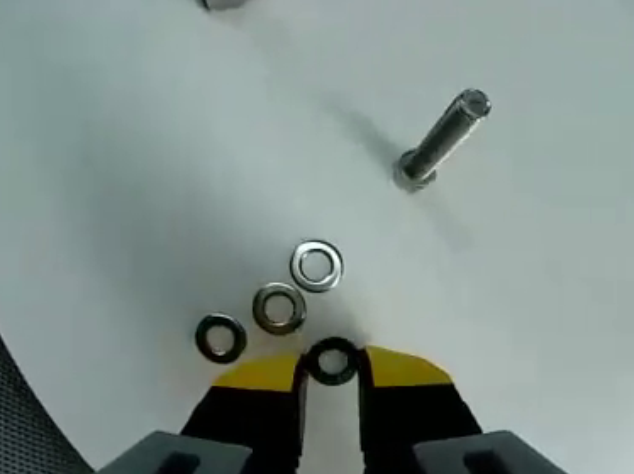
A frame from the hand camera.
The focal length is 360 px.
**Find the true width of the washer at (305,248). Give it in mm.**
19

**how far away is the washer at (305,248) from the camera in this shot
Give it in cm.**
13.1

